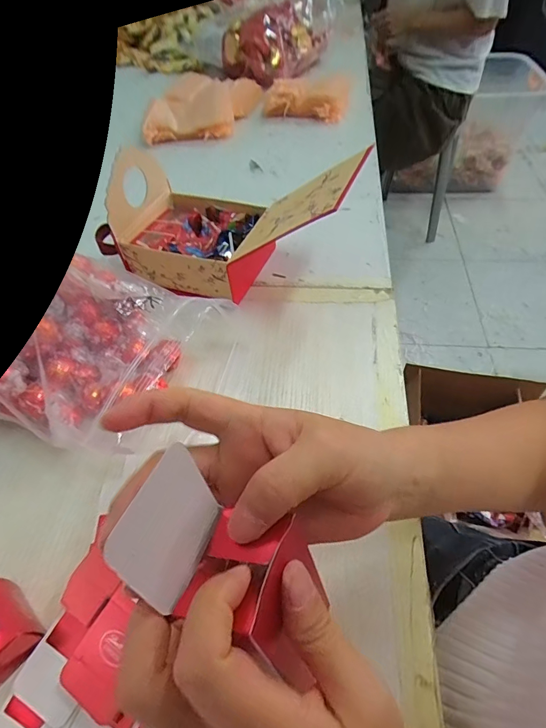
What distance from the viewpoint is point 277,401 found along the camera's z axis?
36.8 centimetres

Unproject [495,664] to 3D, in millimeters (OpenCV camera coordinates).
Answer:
(142, 191, 254)

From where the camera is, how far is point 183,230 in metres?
0.459

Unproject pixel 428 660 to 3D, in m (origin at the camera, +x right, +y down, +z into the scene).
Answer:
(0.096, 0.183, 0.246)

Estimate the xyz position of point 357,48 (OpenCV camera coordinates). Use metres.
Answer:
(0.221, -0.828, 1.045)

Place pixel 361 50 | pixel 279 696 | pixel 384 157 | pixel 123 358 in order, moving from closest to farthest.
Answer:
pixel 279 696 < pixel 123 358 < pixel 361 50 < pixel 384 157

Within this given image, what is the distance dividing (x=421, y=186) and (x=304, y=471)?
82.66 inches

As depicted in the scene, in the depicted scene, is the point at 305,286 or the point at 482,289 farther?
the point at 482,289

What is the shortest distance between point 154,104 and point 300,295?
540 millimetres

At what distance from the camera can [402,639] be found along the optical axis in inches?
9.97

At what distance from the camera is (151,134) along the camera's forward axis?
0.710m

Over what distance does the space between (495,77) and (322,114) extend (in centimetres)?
152.4

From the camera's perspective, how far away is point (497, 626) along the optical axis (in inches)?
10.63

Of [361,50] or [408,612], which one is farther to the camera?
[361,50]

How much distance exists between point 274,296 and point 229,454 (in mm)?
299

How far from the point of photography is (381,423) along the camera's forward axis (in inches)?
13.64

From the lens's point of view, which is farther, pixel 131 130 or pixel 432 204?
pixel 432 204

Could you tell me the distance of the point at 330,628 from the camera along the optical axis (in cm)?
15.2

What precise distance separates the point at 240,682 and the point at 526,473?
21.5cm

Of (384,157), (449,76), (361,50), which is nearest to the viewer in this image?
(361,50)

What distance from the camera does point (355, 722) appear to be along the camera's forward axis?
0.439ft

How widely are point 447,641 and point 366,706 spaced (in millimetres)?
187

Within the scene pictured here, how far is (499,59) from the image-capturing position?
67.99 inches
